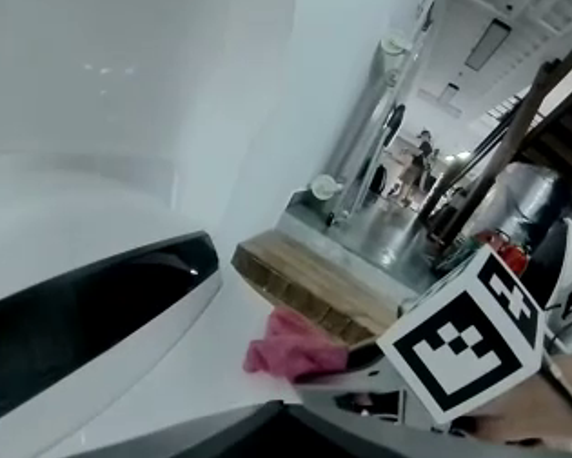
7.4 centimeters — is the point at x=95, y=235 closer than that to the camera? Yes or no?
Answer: No.
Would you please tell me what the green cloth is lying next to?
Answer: The cloth is actually pink rather than green, and it lies next to a wooden piece.
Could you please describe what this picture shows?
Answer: A tilted close-up view shows a glossy white surface with a dark slot-like shape, a pink cloth by a wooden piece, and a cube with black-and-white markers, with a large bright room and people in the background.
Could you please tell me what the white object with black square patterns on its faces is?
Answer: A cube with fiducial markers
